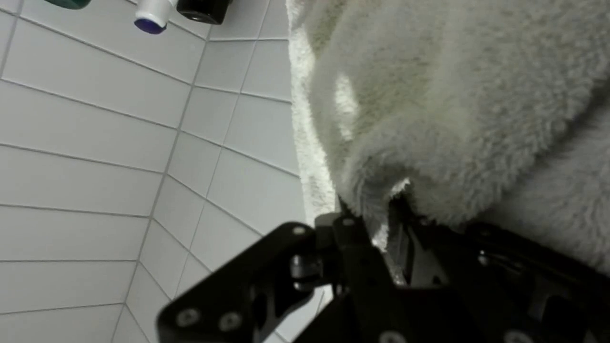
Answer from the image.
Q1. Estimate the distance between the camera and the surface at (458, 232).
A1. 127 mm

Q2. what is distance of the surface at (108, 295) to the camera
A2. 542 mm

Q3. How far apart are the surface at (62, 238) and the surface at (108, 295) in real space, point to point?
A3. 121 mm

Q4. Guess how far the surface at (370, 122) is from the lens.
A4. 151 mm

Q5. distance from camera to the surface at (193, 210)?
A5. 475 mm

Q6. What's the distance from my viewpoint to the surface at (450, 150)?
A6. 125 mm

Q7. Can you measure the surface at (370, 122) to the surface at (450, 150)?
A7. 38 mm

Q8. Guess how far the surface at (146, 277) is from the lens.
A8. 528 mm

